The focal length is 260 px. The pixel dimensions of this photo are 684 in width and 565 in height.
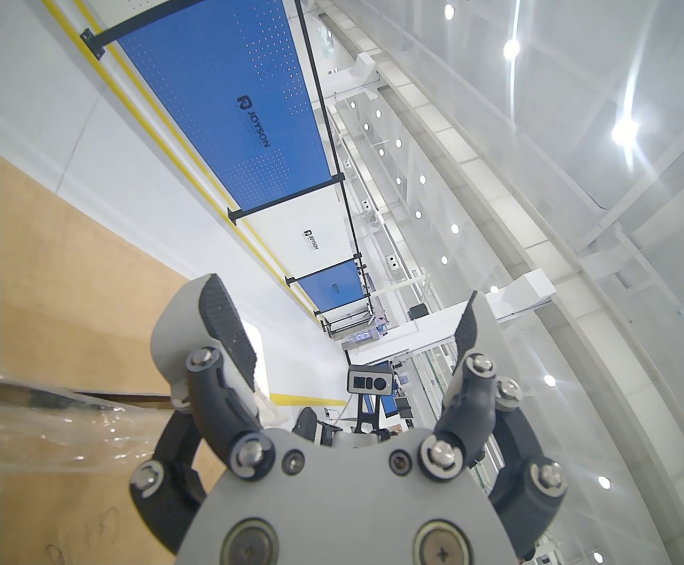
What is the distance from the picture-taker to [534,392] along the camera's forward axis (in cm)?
511.3

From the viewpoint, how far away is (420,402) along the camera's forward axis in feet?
20.820

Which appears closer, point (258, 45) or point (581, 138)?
point (258, 45)

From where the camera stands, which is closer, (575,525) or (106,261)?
(106,261)

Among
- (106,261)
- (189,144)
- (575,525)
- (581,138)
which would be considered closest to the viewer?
(106,261)

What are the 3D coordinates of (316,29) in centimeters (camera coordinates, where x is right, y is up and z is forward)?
(-88.8, 702.6, 666.3)

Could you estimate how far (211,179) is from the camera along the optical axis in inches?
85.33

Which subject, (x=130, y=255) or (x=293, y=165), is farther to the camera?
(x=293, y=165)

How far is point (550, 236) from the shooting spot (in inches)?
179.26

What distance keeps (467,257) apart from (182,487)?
21.236ft

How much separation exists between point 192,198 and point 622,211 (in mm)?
5292

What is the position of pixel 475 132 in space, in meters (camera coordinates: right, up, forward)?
(2.663, 3.159, 5.216)

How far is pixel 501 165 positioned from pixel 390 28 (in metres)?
4.442

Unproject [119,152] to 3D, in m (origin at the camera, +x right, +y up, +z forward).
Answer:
(-1.189, 0.680, 1.248)

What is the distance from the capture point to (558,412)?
467.0cm

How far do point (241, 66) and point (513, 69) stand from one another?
4.678m

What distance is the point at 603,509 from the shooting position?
3900mm

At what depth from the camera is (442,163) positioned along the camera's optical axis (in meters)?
6.022

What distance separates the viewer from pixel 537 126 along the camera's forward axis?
401.1 centimetres

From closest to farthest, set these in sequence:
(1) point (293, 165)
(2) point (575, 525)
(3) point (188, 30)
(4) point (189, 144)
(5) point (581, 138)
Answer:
(3) point (188, 30) < (4) point (189, 144) < (1) point (293, 165) < (5) point (581, 138) < (2) point (575, 525)

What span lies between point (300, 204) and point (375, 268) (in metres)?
4.640

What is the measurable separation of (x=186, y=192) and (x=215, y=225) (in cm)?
36.5

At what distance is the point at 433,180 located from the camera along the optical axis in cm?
625.4
